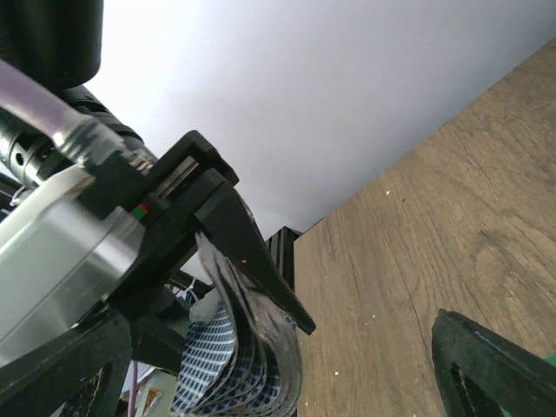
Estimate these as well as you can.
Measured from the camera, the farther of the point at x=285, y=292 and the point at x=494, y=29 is the point at x=494, y=29.
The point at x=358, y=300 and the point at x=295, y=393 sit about 33.2 centimetres from each other.
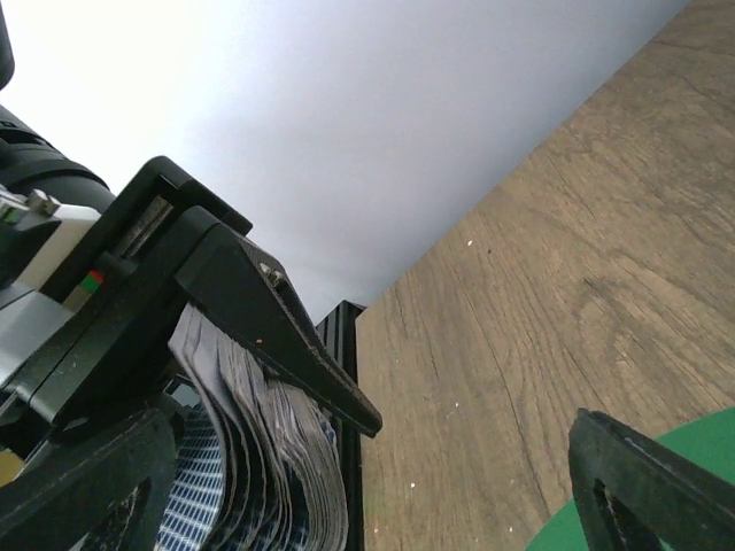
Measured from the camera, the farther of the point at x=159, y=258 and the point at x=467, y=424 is the point at x=467, y=424.
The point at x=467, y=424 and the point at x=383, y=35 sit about 40.9 centimetres from each other.
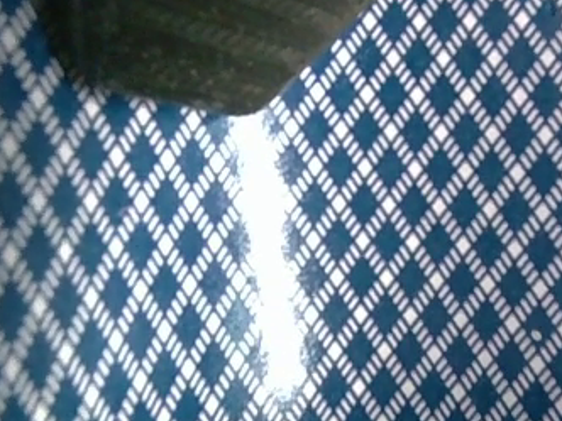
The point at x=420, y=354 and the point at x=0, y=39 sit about 3.9 centimetres from each other.
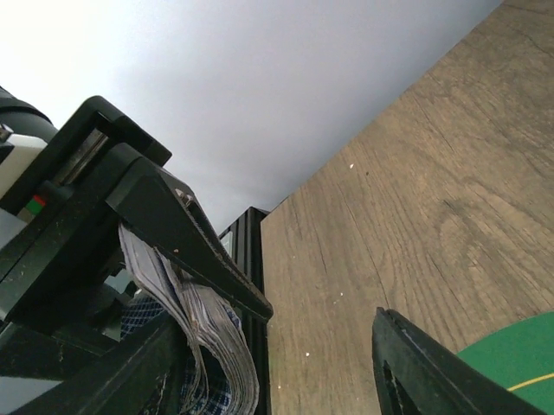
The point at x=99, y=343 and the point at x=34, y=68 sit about 53.2 centimetres from each other.
